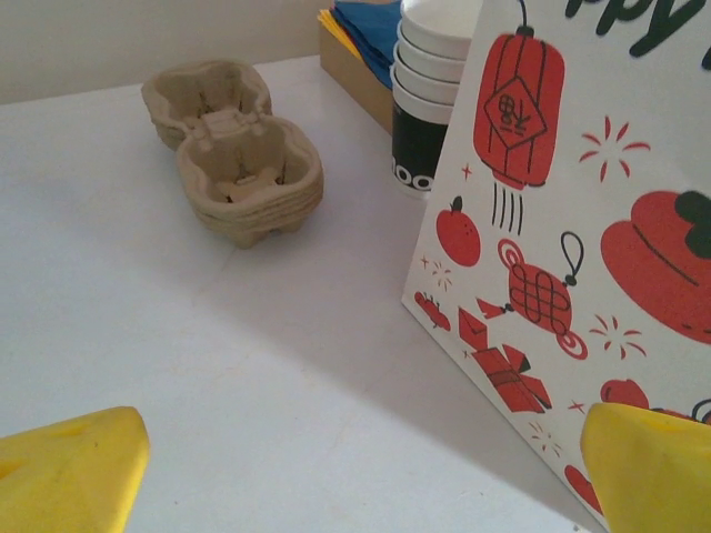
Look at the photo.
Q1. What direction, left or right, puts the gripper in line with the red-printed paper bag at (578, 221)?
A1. Easy: right.

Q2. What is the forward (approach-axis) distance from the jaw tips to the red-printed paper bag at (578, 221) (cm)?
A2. 9.2 cm or so.

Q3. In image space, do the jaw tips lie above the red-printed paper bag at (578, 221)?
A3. No.

